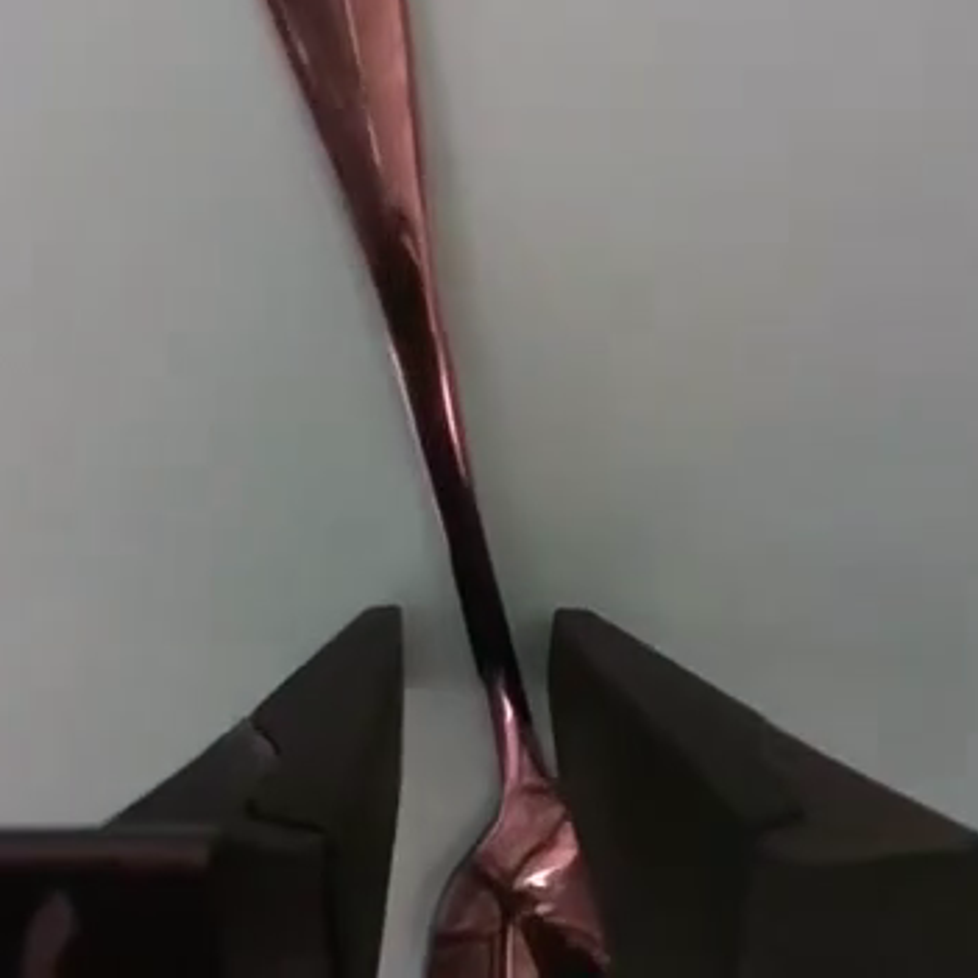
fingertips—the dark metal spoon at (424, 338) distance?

I estimate 41 mm.

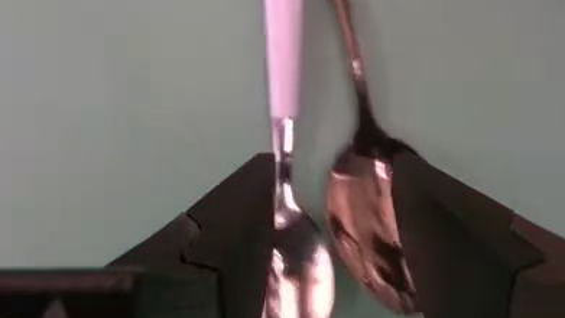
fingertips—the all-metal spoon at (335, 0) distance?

I estimate 71 mm.

